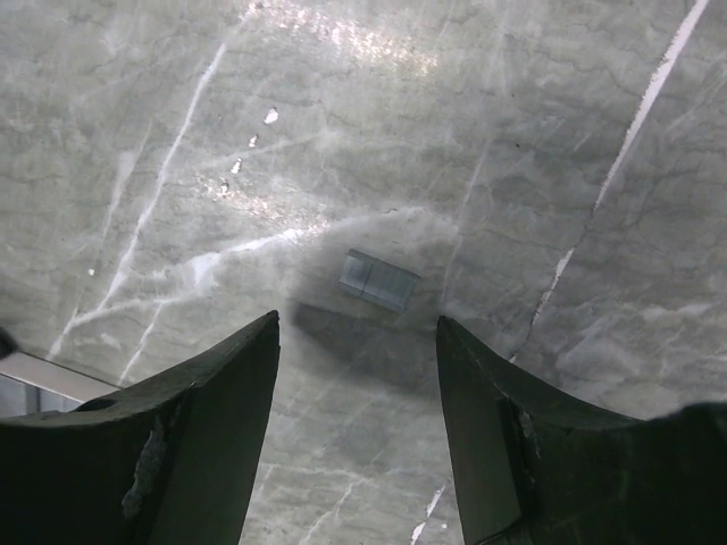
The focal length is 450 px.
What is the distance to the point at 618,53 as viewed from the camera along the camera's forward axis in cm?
11.7

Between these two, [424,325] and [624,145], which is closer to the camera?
[624,145]

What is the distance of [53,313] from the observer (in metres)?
0.180

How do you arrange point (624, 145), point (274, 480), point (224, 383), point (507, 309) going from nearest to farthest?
point (224, 383), point (624, 145), point (507, 309), point (274, 480)

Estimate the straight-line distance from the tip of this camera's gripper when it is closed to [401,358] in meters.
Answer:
0.022

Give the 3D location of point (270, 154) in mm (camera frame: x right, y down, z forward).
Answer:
(-32, -37, 143)

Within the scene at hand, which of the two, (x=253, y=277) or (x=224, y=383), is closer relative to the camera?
(x=224, y=383)

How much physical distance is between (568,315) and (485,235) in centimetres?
3.8

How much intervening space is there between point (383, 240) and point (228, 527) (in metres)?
0.089

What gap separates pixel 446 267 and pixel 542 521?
0.296ft

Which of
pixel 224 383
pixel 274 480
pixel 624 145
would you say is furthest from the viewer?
pixel 274 480

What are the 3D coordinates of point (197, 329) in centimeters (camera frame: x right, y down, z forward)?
(-6.7, 2.3, 17.0)

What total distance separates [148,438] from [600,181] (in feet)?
0.418

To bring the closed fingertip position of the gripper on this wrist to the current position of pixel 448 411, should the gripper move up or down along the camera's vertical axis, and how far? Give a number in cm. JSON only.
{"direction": "down", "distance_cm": 2.1}

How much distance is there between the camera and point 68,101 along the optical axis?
0.149 metres

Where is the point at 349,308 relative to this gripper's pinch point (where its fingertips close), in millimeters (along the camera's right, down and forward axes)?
(-3, -5, 6)

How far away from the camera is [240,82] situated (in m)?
0.137

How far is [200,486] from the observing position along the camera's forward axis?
0.083 meters

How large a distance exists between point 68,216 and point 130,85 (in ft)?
0.184

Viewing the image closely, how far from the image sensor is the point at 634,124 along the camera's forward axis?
0.399 feet

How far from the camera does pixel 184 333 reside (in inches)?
6.75

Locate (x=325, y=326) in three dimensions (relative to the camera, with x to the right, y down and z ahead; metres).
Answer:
(-0.017, 0.020, 0.159)

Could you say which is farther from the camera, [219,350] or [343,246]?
[343,246]

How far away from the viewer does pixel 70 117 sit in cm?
15.1

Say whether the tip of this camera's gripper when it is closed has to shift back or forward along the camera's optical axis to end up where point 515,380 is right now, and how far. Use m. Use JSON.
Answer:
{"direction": "back", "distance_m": 0.060}

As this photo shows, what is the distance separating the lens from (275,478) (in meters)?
0.188

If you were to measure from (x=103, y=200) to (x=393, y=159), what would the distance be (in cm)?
10.5
